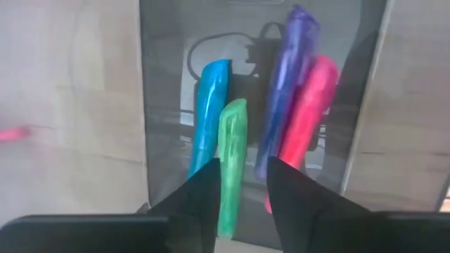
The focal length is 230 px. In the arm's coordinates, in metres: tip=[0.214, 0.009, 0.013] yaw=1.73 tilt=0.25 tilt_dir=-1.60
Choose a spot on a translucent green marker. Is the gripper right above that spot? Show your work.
Translucent green marker: at (233, 115)
Where the gripper would land: (248, 156)
Offset right in the picture ≈ -0.008 m
Offset up in the picture ≈ 0.022 m
Picture right, in the arm's axes = (cos(yaw), sin(yaw)) = (cos(1.73), sin(1.73)) = (-0.159, 0.987)
Picture up, in the arm's axes = (-sin(yaw), cos(yaw)) = (-0.987, -0.159)
Move = offset right × picture right + offset up × picture up = -0.008 × (-0.159, 0.987) + 0.022 × (-0.987, -0.159) = (-0.020, -0.011) m
Target = tip + move = (0.214, 0.009) + (-0.020, -0.011) = (0.194, -0.002) m
Distance to move = √((-0.020)² + (-0.011)²) = 0.023 m
Lined up (within 0.02 m)? 0.023 ≥ 0.02, so no
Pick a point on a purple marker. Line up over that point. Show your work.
Purple marker: at (302, 29)
Where the gripper would land: (248, 156)
Offset right in the picture ≈ 0.021 m
Offset up in the picture ≈ 0.062 m
Picture right, in the arm's axes = (cos(yaw), sin(yaw)) = (cos(1.73), sin(1.73)) = (-0.159, 0.987)
Picture up, in the arm's axes = (-sin(yaw), cos(yaw)) = (-0.987, -0.159)
Move = offset right × picture right + offset up × picture up = 0.021 × (-0.159, 0.987) + 0.062 × (-0.987, -0.159) = (-0.065, 0.011) m
Target = tip + move = (0.214, 0.009) + (-0.065, 0.011) = (0.149, 0.020) m
Distance to move = √((-0.065)² + 0.011²) = 0.066 m
Lined up to begin with (within 0.02 m)? 0.066 ≥ 0.02, so no
